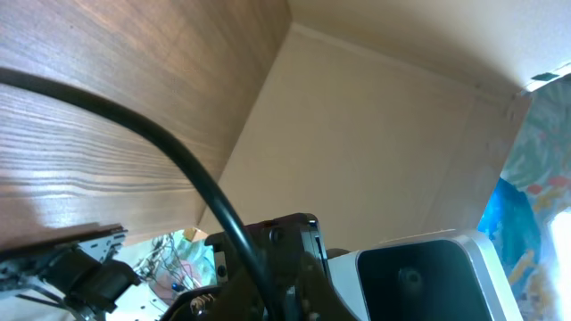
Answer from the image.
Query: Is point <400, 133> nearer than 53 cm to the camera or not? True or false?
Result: False.
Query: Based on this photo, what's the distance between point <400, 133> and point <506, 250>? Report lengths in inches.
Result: 76.4 in.
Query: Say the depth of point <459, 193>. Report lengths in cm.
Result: 86.2 cm.
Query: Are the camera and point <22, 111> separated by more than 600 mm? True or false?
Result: False.
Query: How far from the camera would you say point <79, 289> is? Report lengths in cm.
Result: 43.5 cm.
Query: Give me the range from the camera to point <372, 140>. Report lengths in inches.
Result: 36.1 in.
